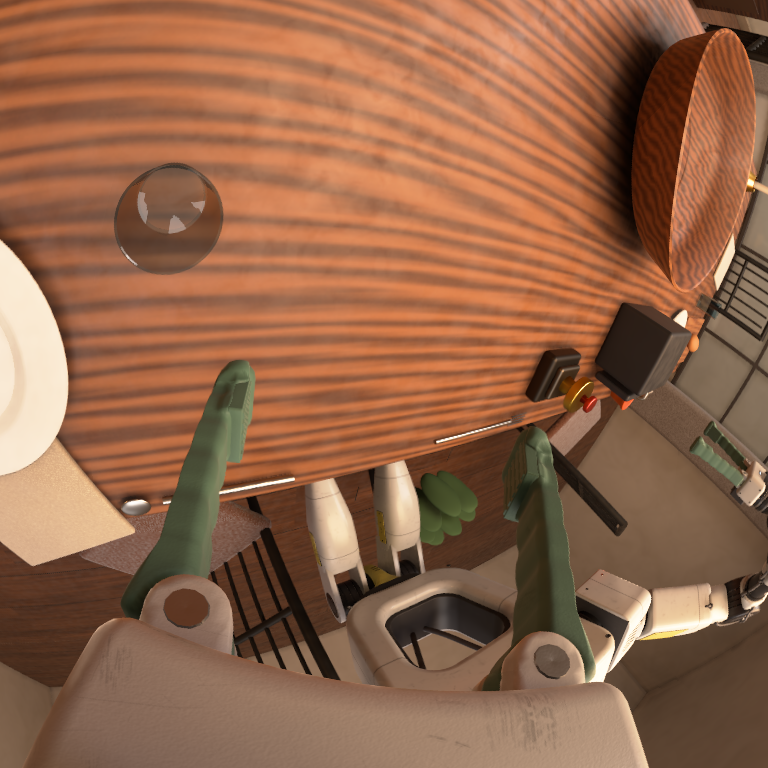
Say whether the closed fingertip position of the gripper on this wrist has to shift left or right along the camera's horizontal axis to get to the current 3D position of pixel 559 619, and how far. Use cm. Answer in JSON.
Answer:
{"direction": "right", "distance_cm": 4.3}

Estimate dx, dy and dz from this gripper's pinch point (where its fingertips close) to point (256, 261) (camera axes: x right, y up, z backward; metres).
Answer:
(-0.120, 0.134, -0.153)

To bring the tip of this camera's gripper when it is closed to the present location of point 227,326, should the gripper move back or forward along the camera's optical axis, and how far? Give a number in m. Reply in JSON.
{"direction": "forward", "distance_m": 0.177}

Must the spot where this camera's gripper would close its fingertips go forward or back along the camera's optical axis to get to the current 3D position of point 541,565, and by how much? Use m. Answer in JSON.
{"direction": "back", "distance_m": 0.080}

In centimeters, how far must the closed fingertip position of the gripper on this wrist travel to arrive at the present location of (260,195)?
24.5

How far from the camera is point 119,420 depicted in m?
0.34

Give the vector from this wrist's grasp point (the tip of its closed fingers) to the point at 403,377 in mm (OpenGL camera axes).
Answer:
(26, 28, -347)

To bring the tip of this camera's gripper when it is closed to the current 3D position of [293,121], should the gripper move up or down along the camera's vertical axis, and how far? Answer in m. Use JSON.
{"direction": "up", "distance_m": 0.244}

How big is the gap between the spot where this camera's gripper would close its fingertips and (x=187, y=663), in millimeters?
141

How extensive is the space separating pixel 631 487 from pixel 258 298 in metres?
4.61

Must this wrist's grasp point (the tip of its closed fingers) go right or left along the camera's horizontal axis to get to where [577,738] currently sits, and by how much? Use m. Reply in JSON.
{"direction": "right", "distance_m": 0.031}

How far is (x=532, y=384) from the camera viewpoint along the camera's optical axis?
0.70 metres

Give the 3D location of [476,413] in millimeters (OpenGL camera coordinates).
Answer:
(170, -54, -678)

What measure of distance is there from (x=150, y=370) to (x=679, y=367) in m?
4.20

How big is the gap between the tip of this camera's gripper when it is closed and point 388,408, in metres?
0.37

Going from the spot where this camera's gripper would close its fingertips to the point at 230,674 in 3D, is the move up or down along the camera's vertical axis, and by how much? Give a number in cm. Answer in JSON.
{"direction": "down", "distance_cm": 2.4}

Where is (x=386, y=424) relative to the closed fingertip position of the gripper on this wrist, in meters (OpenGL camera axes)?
(0.003, -0.042, -0.390)

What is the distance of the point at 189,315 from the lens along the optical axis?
1.065 feet

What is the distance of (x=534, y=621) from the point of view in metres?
0.08

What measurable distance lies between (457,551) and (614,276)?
3.70 m
